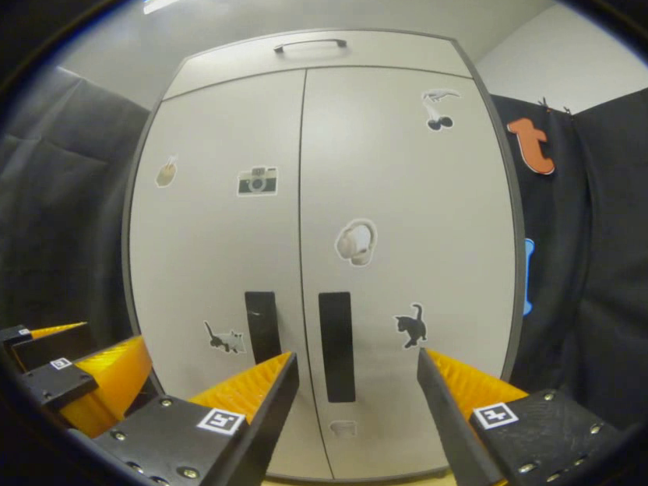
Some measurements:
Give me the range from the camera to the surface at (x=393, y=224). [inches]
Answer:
About 8.6 in.
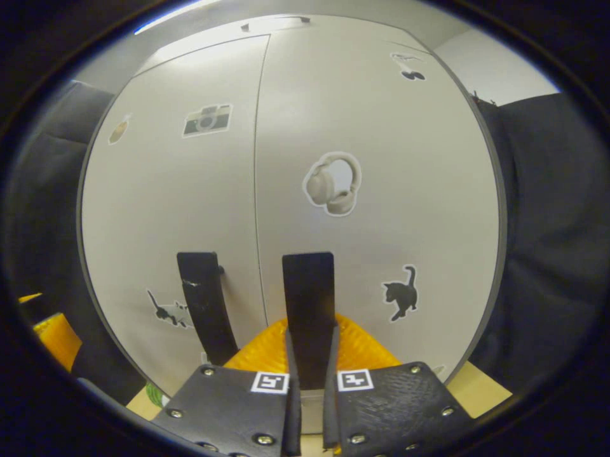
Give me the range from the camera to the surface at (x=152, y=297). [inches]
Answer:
About 5.2 in.
